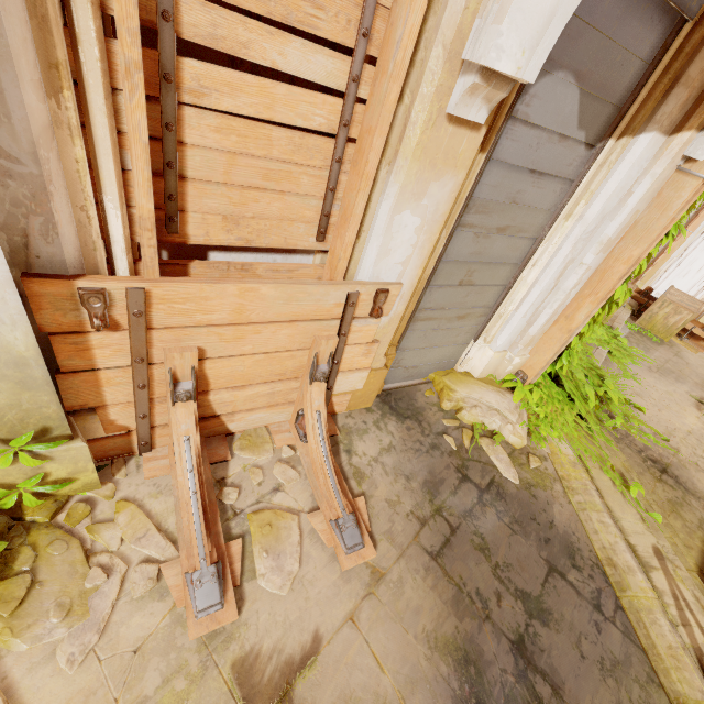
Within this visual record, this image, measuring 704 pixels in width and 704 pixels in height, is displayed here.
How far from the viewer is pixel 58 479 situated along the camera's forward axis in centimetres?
230

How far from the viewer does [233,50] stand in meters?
1.59

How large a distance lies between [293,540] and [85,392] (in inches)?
68.9

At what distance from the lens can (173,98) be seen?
1610 mm

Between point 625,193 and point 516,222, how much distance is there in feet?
3.55

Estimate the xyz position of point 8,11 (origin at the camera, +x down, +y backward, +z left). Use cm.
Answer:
(-112, -116, 114)

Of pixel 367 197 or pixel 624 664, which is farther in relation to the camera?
pixel 624 664

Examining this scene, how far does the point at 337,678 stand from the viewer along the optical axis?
216 cm

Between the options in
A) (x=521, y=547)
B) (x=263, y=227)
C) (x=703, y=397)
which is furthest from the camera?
(x=703, y=397)

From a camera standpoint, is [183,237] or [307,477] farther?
[307,477]

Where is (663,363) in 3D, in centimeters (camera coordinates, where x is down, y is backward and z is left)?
(27, -827, -732)

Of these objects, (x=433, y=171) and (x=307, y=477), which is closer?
(x=433, y=171)

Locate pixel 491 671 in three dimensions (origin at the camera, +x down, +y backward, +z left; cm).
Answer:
(218, -240, -95)

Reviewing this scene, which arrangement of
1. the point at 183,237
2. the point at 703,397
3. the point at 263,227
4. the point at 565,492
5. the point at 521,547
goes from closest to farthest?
1. the point at 183,237
2. the point at 263,227
3. the point at 521,547
4. the point at 565,492
5. the point at 703,397

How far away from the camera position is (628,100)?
2.76 metres

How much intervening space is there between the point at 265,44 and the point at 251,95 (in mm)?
212

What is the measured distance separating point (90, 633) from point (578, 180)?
481 cm

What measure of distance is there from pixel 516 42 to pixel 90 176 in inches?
83.3

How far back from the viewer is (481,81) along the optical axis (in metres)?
1.83

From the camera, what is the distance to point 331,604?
2432 millimetres

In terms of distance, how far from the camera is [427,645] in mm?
2410

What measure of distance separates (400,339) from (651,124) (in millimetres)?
2680

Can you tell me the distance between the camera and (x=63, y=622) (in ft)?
6.50
